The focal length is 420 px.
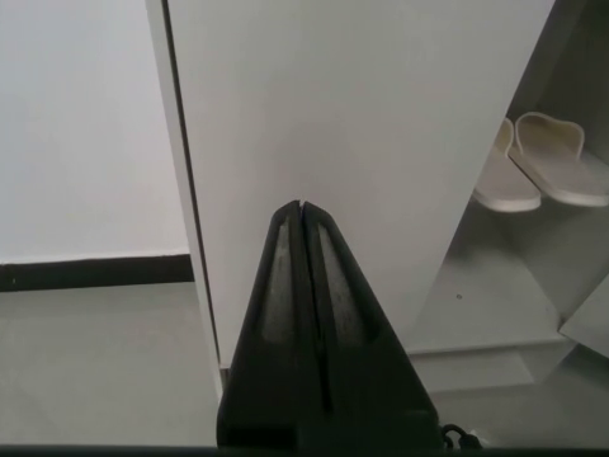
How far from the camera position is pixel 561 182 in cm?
45.8

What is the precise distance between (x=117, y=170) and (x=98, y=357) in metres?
0.299

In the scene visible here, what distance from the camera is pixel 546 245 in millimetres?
625

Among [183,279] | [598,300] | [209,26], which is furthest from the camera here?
[183,279]

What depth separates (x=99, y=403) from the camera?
58.9 cm

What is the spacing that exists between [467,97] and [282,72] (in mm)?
133

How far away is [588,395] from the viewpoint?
668mm

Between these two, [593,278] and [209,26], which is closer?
[209,26]

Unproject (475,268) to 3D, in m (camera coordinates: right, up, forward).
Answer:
(0.255, -0.060, 0.656)

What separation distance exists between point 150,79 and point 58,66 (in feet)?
0.361

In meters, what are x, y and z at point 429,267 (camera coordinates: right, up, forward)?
(0.121, -0.038, 0.425)

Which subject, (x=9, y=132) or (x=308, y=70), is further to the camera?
(x=9, y=132)

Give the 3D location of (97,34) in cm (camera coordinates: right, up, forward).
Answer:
(-24.5, 22.9, 47.3)

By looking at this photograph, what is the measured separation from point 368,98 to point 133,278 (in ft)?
1.932

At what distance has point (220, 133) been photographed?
280 millimetres

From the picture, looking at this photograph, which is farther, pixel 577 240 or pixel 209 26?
pixel 577 240

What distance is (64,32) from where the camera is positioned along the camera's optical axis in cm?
46.6

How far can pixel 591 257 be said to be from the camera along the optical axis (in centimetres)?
54.0

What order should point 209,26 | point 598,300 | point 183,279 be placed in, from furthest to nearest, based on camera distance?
point 183,279 > point 598,300 > point 209,26

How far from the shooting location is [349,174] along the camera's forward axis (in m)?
0.327

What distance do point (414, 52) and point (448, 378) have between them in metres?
0.532

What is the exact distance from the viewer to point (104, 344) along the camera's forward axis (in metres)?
0.653

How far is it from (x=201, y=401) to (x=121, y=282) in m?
0.267
